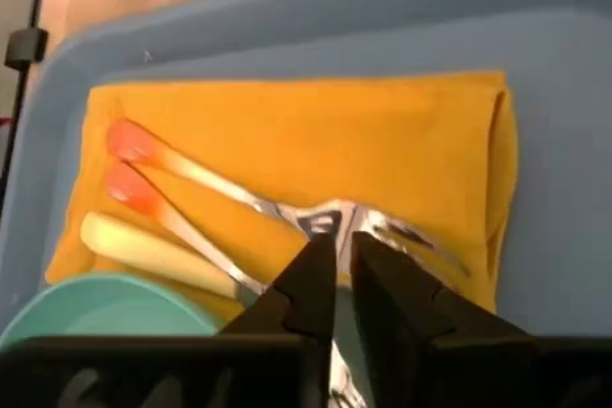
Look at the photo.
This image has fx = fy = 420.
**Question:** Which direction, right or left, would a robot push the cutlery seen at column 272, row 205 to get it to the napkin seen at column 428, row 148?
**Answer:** right

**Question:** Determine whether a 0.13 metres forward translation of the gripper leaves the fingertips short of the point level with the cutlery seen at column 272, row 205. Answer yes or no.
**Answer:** no

